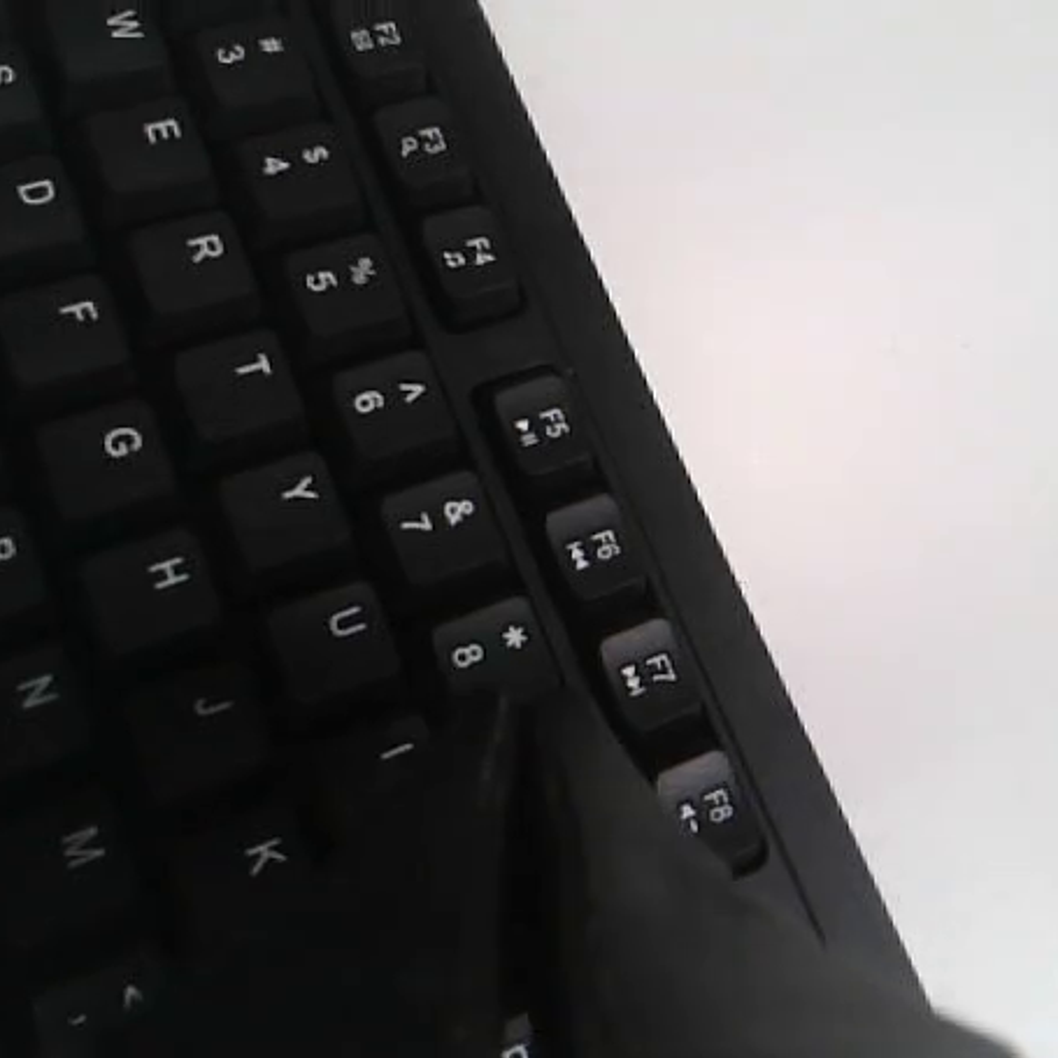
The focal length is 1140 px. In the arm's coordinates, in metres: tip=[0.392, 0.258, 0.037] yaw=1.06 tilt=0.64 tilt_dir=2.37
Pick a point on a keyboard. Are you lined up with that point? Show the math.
Keyboard: at (217, 431)
Where the gripper would land if lowered vertically: (475, 827)
Gap right in the picture ≈ -0.036 m
Gap up in the picture ≈ 0.051 m
Picture right, in the arm's axes = (cos(yaw), sin(yaw)) = (cos(1.06), sin(1.06)) = (0.489, 0.872)
Picture up, in the arm's axes = (-sin(yaw), cos(yaw)) = (-0.872, 0.489)
Move = gap right * picture right + gap up * picture up = -0.036 * (0.489, 0.872) + 0.051 * (-0.872, 0.489) = (-0.062, -0.006) m
New position = tip + move = (0.392, 0.258) + (-0.062, -0.006) = (0.330, 0.252) m
Length of the move = sqrt((-0.062)^2 + (-0.006)^2) = 0.062 m
Lined up (within 0.02 m)? 0.062 >= 0.02, so no
